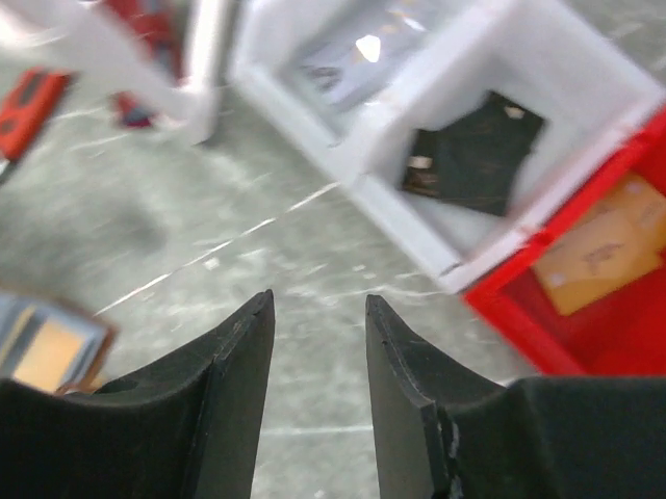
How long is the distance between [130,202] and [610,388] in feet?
1.331

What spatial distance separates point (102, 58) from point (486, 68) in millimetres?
280

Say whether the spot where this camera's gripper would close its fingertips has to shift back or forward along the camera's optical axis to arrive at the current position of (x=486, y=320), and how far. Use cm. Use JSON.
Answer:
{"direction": "forward", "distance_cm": 17.4}

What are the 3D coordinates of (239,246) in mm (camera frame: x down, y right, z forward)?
(-2, -77, 374)

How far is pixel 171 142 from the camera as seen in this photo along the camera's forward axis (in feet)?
1.268

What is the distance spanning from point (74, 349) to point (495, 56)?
1.350 ft

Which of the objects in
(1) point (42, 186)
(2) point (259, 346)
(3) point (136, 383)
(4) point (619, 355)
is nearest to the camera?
(3) point (136, 383)

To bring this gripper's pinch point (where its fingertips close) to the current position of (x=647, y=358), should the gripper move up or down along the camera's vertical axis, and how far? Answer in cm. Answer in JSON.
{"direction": "down", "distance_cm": 5.2}

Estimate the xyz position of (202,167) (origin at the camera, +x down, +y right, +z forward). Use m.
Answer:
(-0.069, -0.111, 0.382)

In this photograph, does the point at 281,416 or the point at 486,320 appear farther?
the point at 281,416

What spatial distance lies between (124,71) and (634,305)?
38.2cm

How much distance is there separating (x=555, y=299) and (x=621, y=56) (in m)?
0.172

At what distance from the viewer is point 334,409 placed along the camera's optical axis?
35.7cm

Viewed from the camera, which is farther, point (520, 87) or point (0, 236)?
point (0, 236)

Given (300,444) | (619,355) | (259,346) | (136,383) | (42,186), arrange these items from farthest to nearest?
(42,186) → (300,444) → (619,355) → (259,346) → (136,383)

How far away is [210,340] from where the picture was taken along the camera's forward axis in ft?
0.334

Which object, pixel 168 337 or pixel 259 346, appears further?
pixel 168 337

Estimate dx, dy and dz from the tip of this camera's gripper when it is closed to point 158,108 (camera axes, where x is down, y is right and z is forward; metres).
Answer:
(-0.113, -0.113, 0.154)

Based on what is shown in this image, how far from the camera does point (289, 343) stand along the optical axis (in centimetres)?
36.4

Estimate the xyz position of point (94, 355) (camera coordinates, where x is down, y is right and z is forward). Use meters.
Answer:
(0.086, -0.194, 0.365)

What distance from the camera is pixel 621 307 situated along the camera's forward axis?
0.339 metres

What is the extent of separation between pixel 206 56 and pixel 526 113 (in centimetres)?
26.0

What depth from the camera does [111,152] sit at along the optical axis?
0.391m

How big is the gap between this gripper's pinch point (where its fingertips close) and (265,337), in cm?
2.6

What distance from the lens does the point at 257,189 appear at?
37.6 cm

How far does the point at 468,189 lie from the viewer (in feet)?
1.157

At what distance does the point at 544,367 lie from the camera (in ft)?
1.027
